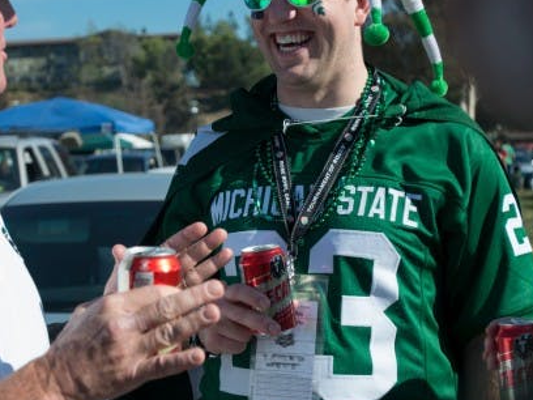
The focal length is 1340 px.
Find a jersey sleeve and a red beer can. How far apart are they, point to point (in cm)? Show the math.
Jersey sleeve: at (487, 249), depth ≈ 181.3 cm
Red beer can: at (520, 362), depth ≈ 151.7 cm
Gap across the image ≈ 12.1 cm
Depth gap = 181.3 − 151.7 = 29.6 cm
Distance = √(gap across the image² + depth gap²) = √(12.1² + 29.6²) = 32.0 cm
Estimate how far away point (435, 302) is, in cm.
182.1
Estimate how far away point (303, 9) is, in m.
1.946
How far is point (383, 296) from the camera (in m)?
1.790
